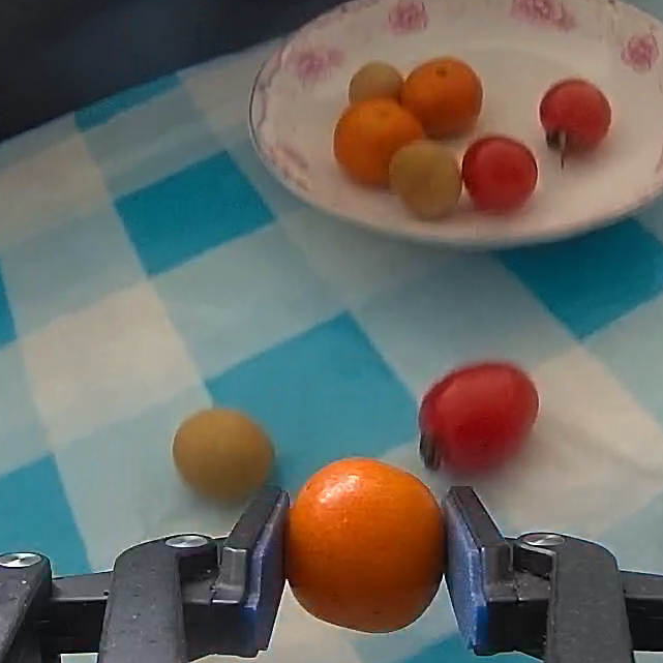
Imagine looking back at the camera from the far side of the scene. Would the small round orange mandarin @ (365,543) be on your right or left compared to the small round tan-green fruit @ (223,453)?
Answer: Left.
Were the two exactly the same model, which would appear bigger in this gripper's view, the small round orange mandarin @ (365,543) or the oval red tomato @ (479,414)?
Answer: The small round orange mandarin.
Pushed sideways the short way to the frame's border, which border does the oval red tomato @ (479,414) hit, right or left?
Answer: Right.
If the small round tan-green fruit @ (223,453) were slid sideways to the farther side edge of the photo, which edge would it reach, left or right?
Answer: Right.
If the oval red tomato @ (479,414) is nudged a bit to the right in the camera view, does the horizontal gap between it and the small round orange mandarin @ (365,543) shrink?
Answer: No.
